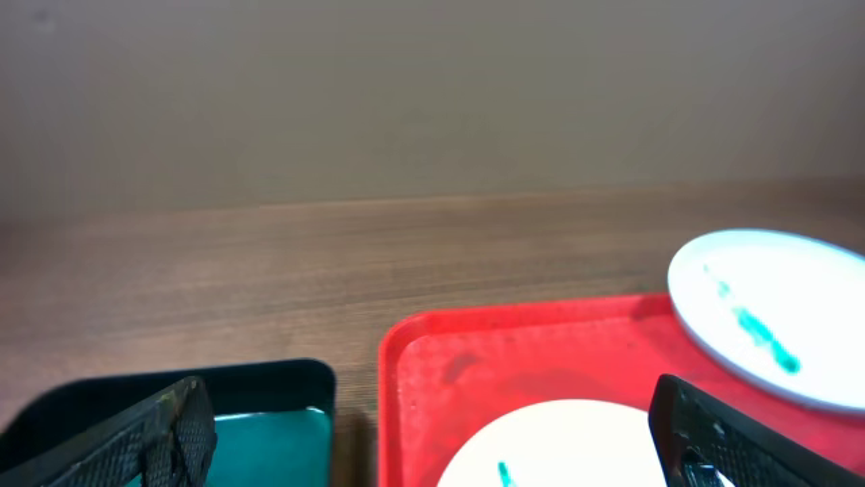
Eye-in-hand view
[request] Does the TCP fall short of the mint plate at (776, 325) after 490 mm along its heading? (yes/no)
[reply] No
[request] how much further does the gripper need to advance to be level with the tray at (446, 359)
[reply] 196 mm.
[request] If I want the fingers aimed exactly at the white plate at (568, 447), how do I shift them without going forward?
[reply] Go 83 mm to the right and 156 mm down.
[request] How far do I need to slide sideways to line up with the tray at (446, 359)?
[reply] I'd say 10 mm to the right.
[request] Is the mint plate at (776, 325) left or right of the gripper, and by how much?
[reply] About 272 mm to the right, I think.
[request] How far ahead along the tool axis is the white plate at (568, 447) from the TCP?
[reply] 114 mm forward.
